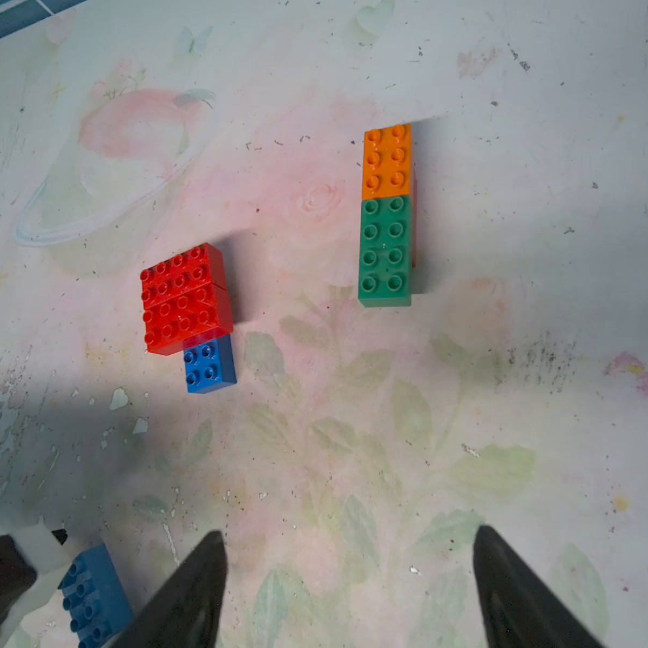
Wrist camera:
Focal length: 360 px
To avoid crossing, the arm entering from the image's left edge should take which object, the orange brick seen at (387, 160) or the dark blue brick seen at (209, 365)?
A. the orange brick B. the dark blue brick
Answer: B
If you push the dark blue brick seen at (209, 365) sideways from its right side, as seen from the camera, does it move away from the gripper or toward the gripper?
A. toward the gripper B. away from the gripper
Answer: B
If you pan a magnifier upward starting at the photo's bottom edge, which of the dark blue brick seen at (209, 365) or the orange brick seen at (387, 160) does it pass over first?
A. the dark blue brick B. the orange brick
Answer: A
